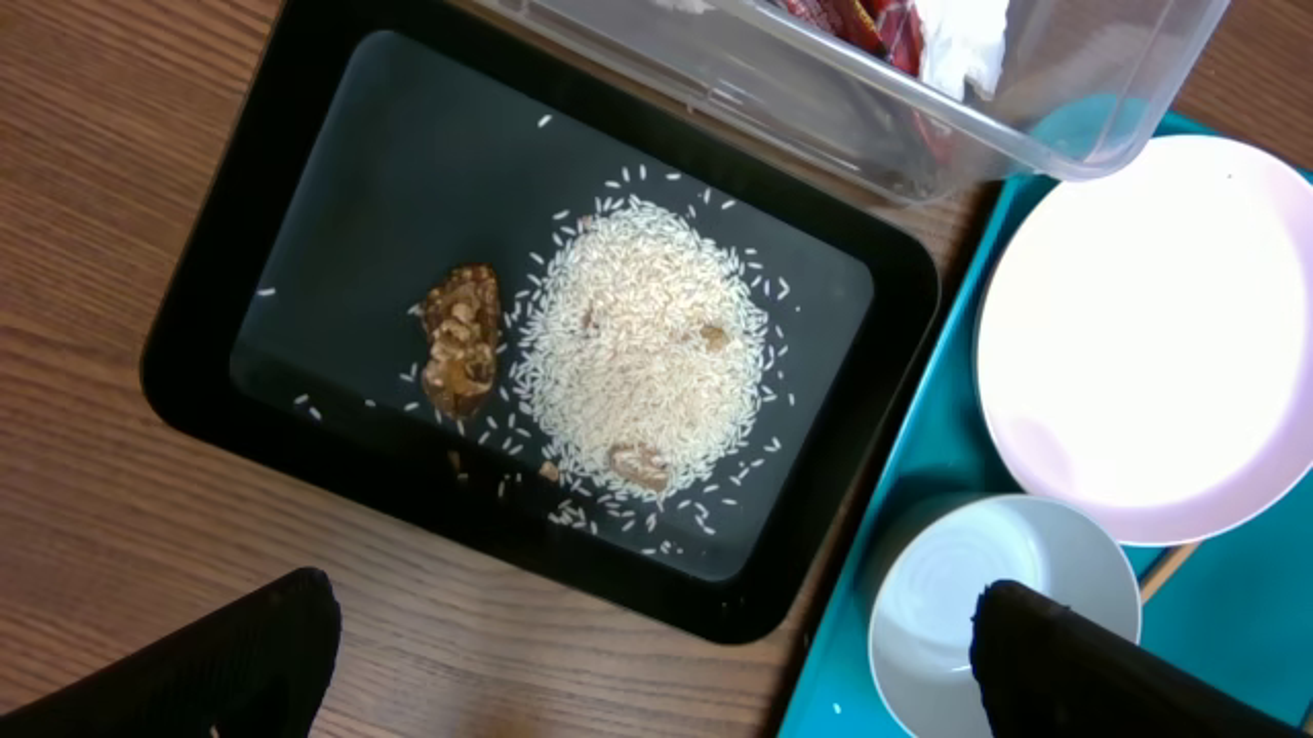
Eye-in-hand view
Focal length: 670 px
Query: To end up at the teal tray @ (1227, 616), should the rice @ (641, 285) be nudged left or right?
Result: Right.
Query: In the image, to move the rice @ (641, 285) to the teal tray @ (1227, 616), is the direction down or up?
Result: Down.
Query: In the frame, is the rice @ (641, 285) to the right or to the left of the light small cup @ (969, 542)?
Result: Left.
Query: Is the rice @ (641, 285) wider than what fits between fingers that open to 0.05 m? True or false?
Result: True.
